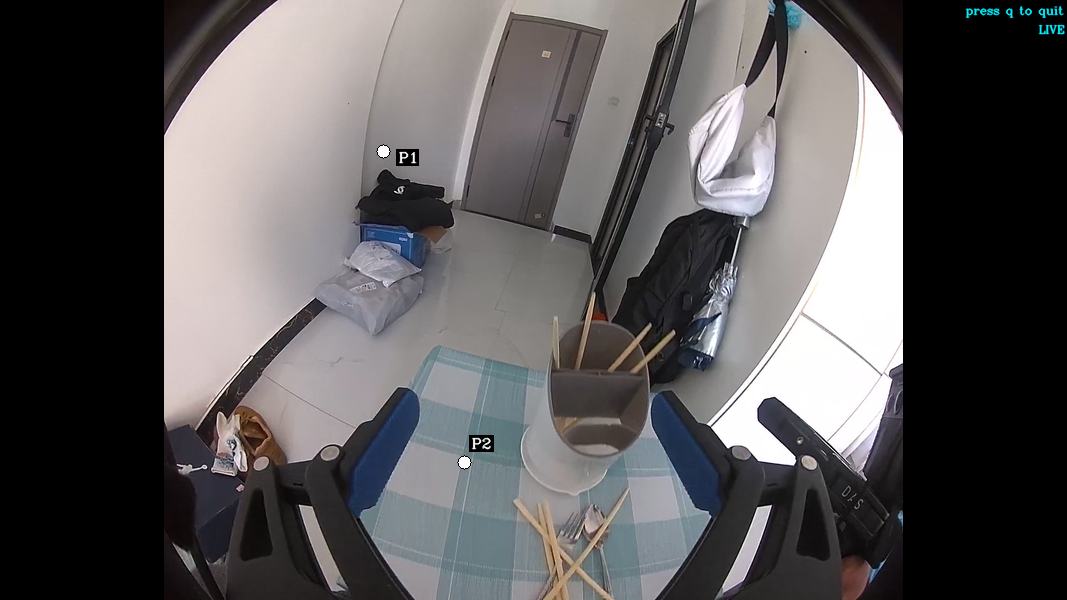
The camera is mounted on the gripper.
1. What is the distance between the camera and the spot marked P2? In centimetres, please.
~29.9 cm.
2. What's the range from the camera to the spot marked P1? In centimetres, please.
~110.3 cm.
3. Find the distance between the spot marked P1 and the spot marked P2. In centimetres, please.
~143.8 cm.
